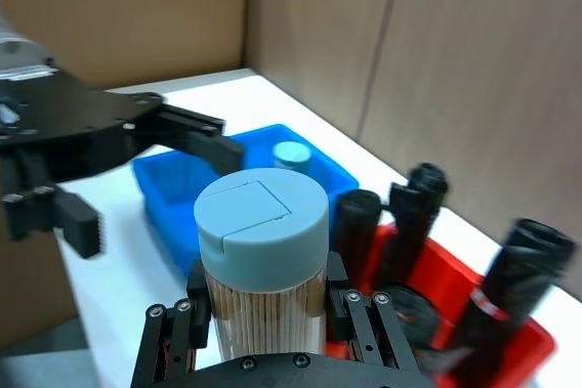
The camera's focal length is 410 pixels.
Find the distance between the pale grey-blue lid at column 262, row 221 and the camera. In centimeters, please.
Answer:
about 12.7 cm
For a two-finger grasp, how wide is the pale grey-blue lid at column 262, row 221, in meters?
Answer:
about 0.042 m
